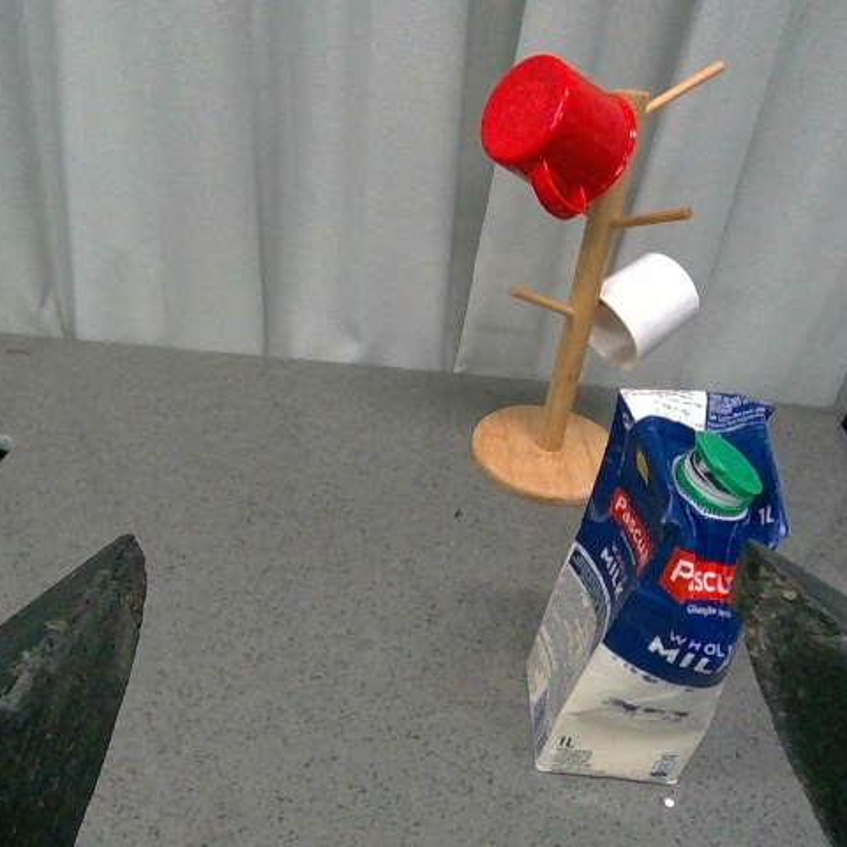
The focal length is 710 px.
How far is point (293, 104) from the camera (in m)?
0.607
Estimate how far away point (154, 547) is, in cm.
48.9
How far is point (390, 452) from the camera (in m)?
0.601
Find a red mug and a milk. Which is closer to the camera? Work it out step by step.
Red mug: pixel (553, 129), depth ≈ 40.1 cm
Milk: pixel (659, 590), depth ≈ 27.6 cm
Compare the depths: 27.6 < 40.1
Answer: milk
